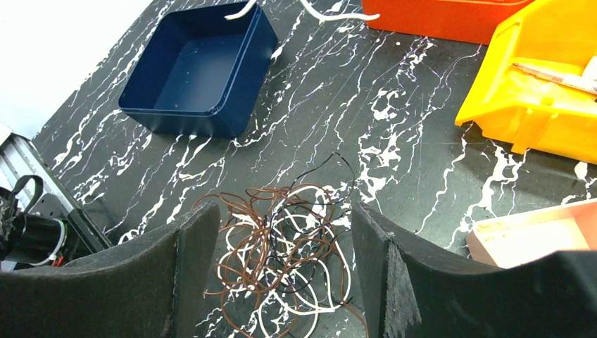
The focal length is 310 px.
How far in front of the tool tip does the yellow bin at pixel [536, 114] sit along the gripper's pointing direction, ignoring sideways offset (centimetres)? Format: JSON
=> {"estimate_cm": 8.9}
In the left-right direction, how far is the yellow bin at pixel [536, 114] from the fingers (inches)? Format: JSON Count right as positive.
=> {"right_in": 7.2}
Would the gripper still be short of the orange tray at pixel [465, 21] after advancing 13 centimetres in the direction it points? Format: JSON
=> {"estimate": true}
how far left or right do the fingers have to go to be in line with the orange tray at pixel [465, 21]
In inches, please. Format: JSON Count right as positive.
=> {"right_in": 7.4}
